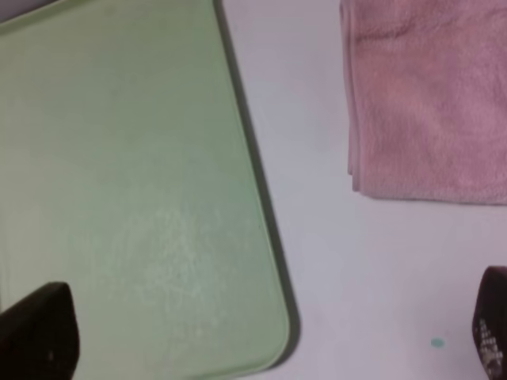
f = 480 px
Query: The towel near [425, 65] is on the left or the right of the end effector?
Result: Right for the towel near [425, 65].
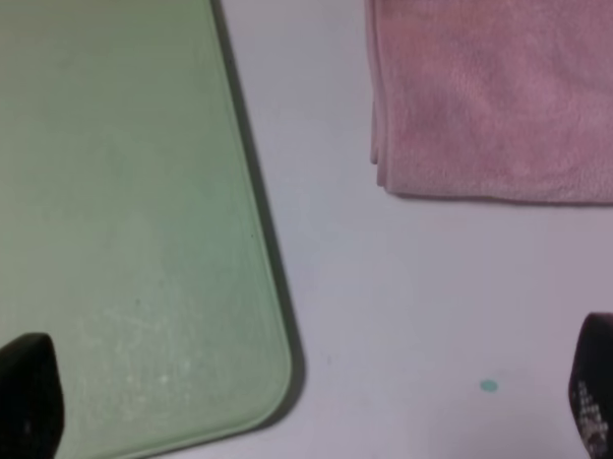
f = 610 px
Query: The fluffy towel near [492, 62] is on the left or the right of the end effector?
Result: Right for the fluffy towel near [492, 62].
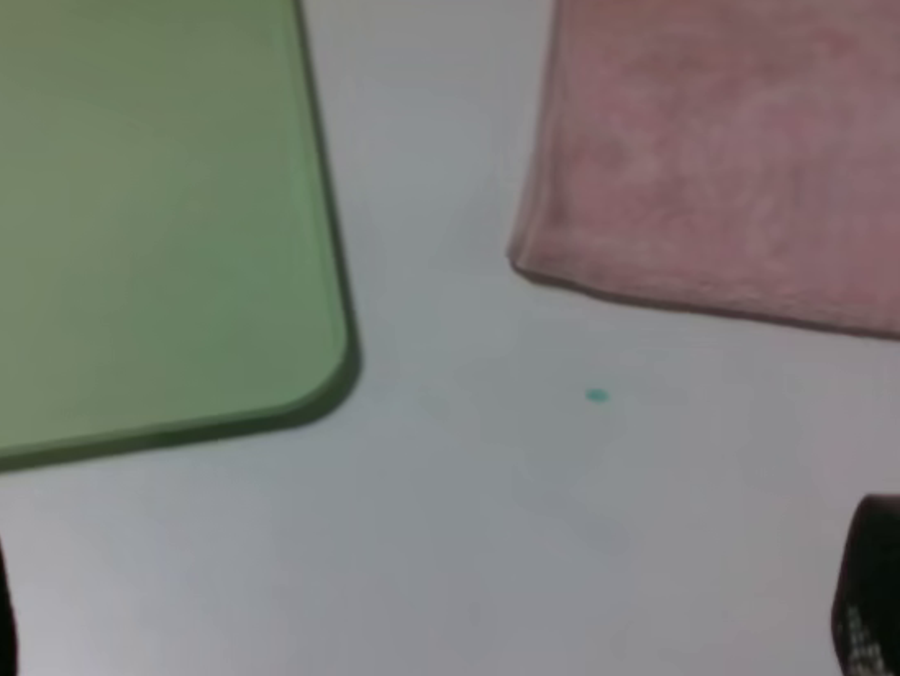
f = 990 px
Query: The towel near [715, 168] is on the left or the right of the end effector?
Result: Right for the towel near [715, 168].
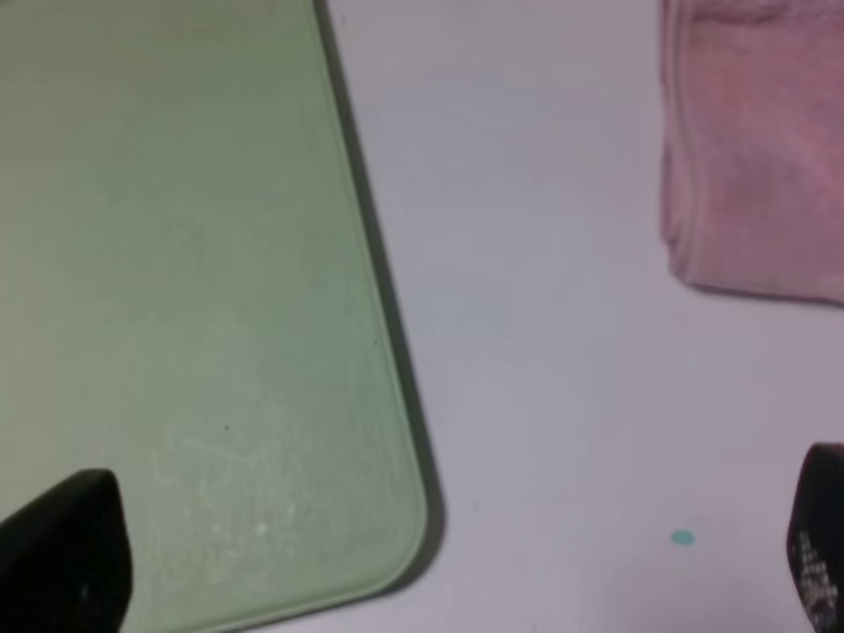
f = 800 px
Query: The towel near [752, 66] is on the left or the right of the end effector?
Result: Right for the towel near [752, 66].
